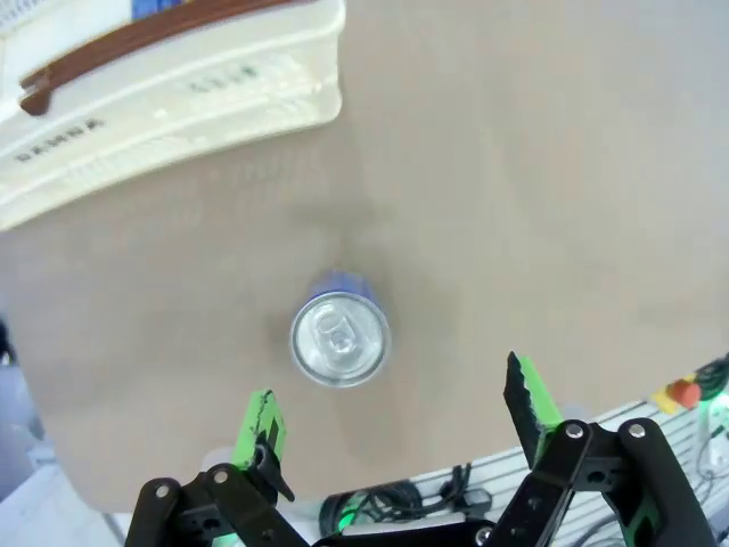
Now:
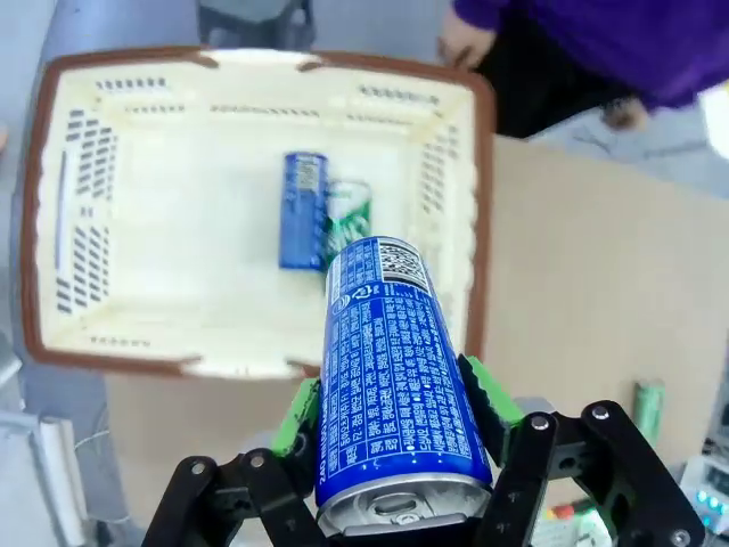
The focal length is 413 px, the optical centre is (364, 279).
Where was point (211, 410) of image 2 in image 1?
[109, 322]
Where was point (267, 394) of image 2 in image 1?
[167, 277]
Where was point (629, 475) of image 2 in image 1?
on the gripper
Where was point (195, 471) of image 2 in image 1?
on the gripper
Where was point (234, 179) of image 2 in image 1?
[90, 35]
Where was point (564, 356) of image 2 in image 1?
[613, 130]
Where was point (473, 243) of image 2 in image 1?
out of view
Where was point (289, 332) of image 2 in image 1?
[145, 152]
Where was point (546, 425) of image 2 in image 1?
on the gripper
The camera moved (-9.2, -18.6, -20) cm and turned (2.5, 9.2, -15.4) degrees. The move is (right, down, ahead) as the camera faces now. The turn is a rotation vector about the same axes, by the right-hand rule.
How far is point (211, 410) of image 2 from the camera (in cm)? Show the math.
Same point in image 1: (109, 322)
Lens distortion: too large to triangulate
Estimated depth ≈ 48.9 cm
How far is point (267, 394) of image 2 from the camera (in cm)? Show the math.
Same point in image 1: (167, 277)
Lens distortion: too large to triangulate
Estimated depth ≈ 50.0 cm
